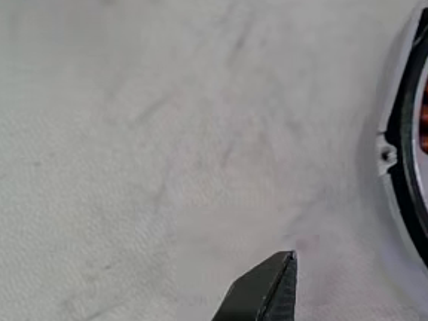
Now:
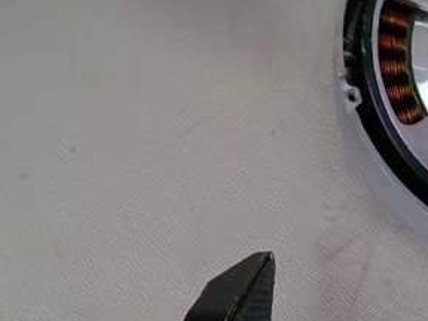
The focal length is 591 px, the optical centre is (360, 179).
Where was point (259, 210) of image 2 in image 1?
[29, 216]
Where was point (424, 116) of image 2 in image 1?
moved
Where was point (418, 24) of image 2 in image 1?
moved
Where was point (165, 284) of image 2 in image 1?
out of view
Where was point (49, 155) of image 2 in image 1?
out of view
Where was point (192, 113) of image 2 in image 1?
out of view
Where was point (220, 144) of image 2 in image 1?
out of view
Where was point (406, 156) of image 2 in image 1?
moved
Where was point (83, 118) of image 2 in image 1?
out of view
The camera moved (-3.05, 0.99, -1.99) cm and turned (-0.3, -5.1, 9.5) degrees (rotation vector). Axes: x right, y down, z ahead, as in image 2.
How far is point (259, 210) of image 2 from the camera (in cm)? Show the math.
Match in image 1: (29, 216)
Lens distortion: too large to triangulate
Depth by eye: about 14.7 cm
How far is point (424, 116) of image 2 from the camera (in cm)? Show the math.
Match in image 1: it moved, so can't triangulate
Depth by eye: about 13.0 cm
